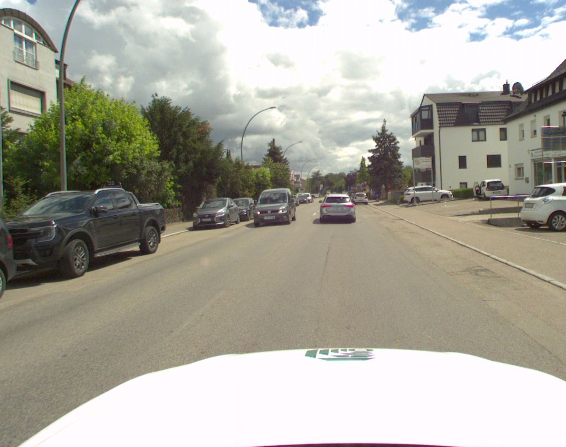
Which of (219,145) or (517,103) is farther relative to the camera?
(517,103)

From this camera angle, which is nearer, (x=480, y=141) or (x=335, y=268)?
(x=335, y=268)

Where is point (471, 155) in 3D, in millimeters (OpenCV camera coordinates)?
(20036, -7037, 41496)

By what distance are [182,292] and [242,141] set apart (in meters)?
34.8

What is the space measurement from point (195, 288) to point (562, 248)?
786 centimetres

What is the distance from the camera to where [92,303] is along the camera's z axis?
664 centimetres

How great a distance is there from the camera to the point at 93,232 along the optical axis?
31.3 ft

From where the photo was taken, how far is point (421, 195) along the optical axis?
3568 centimetres

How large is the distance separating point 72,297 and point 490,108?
4463 centimetres

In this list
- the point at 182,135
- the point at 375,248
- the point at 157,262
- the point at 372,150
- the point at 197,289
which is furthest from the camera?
the point at 372,150

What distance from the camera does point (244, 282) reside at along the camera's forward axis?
7.39m

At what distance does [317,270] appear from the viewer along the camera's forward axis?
8.22 m

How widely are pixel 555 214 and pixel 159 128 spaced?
21.4 meters

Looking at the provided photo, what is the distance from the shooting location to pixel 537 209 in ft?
41.2

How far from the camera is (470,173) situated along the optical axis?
4168 cm

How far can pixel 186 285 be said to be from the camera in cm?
752

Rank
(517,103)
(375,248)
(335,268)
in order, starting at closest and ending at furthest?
(335,268) < (375,248) < (517,103)

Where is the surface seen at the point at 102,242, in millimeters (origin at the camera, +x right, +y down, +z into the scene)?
(-3972, 391, 10052)

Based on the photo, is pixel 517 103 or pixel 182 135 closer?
pixel 182 135

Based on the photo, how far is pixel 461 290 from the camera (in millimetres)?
6049

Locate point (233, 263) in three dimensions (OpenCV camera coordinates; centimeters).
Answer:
(-104, 85, 957)

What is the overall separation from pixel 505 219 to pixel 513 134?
854 inches

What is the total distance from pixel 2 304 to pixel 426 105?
147 feet
